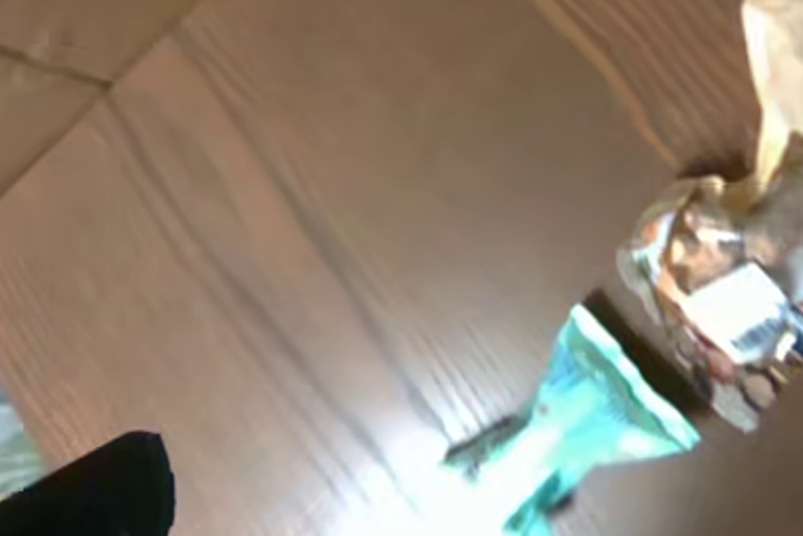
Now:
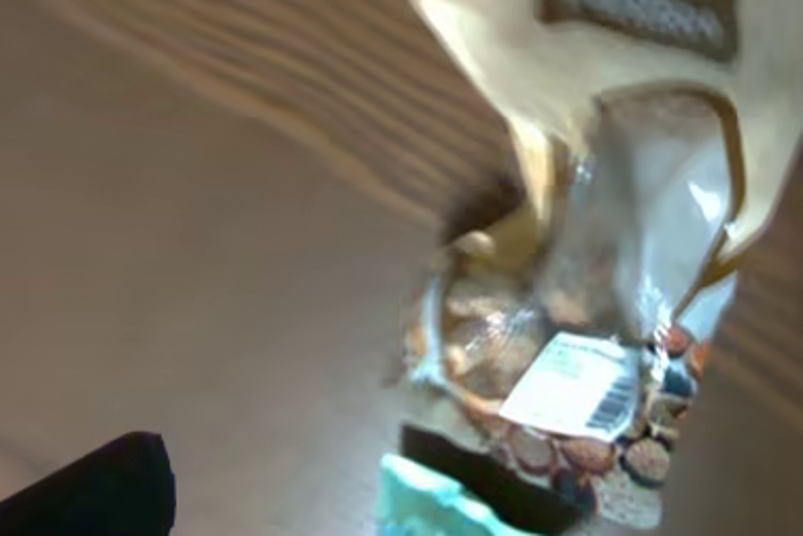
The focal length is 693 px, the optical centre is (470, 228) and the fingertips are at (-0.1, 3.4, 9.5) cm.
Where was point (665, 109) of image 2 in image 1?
out of view
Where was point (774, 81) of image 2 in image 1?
out of view
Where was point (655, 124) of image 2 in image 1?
out of view
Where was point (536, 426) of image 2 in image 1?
[696, 327]
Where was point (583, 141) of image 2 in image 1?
out of view
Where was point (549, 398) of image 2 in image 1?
[721, 306]
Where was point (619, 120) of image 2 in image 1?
out of view
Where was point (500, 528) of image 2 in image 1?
[639, 386]
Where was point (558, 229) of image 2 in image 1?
[776, 195]
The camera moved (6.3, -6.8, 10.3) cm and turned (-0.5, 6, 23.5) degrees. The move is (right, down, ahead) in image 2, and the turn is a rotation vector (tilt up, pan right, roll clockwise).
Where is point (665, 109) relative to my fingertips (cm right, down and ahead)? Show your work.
Same point in image 1: out of view, so can't triangulate
Estimated depth ≈ 22.4 cm
Right of the camera = (x − centre x) × depth ÷ focal length = (665 − 470) × 22.4 ÷ 693 = 6.3 cm
Down from the camera = (y − centre y) × depth ÷ focal length = (109 − 228) × 22.4 ÷ 693 = -3.8 cm
From the fingertips = (right, down, depth) − fingertips = (6.3, -3.8, 22.4) − (-0.1, 3.4, 9.5) = (6.4, -7.2, 12.9) cm
Would the fingertips close on that exact spot? no
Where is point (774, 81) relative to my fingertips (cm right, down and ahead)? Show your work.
Same point in image 1: out of view, so can't triangulate
Estimated depth ≈ 24.6 cm
Right of the camera = (x − centre x) × depth ÷ focal length = (774 − 470) × 24.6 ÷ 693 = 10.8 cm
Down from the camera = (y − centre y) × depth ÷ focal length = (81 − 228) × 24.6 ÷ 693 = -5.2 cm
From the fingertips = (right, down, depth) − fingertips = (10.8, -5.2, 24.6) − (-0.1, 3.4, 9.5) = (10.9, -8.6, 15.1) cm
Would the fingertips close on that exact spot? no
